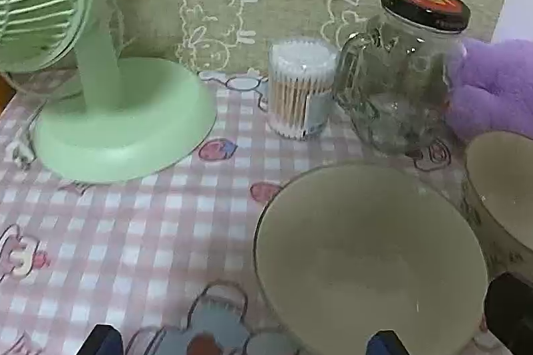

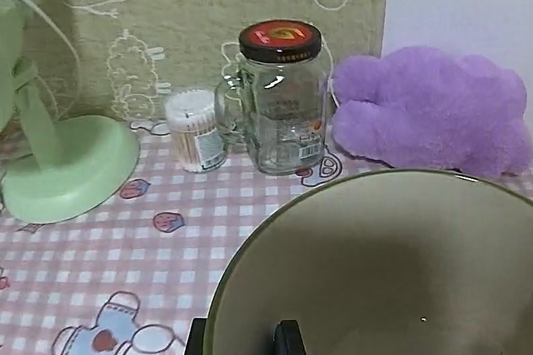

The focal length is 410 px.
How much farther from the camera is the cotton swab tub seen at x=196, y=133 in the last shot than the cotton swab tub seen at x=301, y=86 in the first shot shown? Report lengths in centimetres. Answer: 7.8 cm
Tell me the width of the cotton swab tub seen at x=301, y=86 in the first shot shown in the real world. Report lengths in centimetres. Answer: Approximately 5.3 cm
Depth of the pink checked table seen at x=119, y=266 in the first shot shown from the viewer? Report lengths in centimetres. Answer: Approximately 26.9 cm
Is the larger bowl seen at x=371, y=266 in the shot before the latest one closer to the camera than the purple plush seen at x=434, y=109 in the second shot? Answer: Yes
